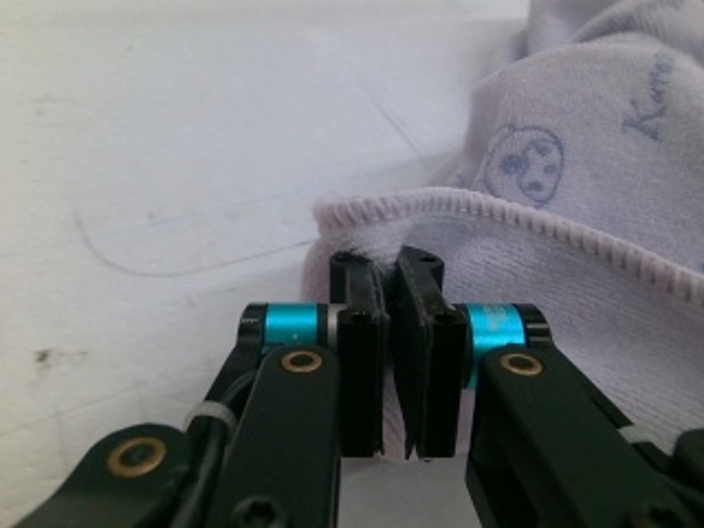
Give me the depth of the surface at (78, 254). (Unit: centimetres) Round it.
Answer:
15 cm
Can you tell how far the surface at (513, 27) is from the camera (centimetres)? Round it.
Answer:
35 cm
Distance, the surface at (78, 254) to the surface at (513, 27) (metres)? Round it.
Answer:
0.33 m
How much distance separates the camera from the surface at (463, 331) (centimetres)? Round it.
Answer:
8 cm
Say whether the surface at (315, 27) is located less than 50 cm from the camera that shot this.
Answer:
yes
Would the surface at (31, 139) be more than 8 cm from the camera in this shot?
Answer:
yes
